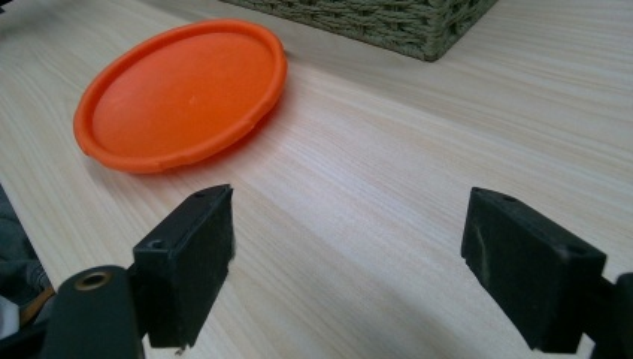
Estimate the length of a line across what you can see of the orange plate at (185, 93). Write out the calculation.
True size ≈ 14.4 cm
Opposite edges: (80, 147), (280, 46)
Apparent size = √((280 − 80)² + (147 − 46)²) = 224 px
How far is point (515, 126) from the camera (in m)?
0.175
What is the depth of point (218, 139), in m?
0.189
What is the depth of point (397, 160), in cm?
17.7
